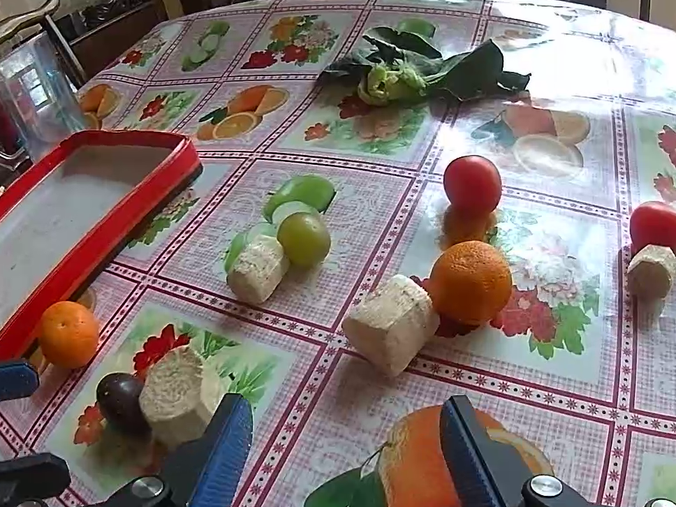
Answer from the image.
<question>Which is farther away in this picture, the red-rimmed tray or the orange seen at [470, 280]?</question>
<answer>red-rimmed tray</answer>
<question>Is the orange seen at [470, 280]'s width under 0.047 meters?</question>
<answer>Yep</answer>
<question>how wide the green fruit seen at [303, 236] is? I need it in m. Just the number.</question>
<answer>0.023</answer>
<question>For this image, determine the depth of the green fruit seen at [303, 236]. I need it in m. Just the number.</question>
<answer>0.202</answer>
